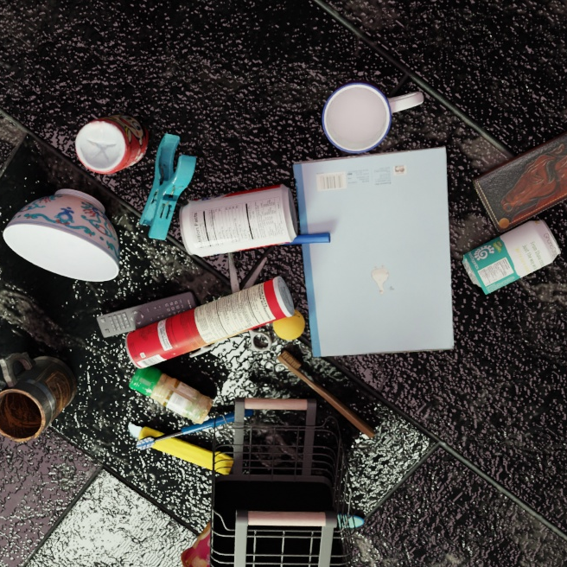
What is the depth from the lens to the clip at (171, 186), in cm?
97.5
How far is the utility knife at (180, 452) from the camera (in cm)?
109.8
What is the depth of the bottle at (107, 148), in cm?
91.4
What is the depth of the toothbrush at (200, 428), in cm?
107.8
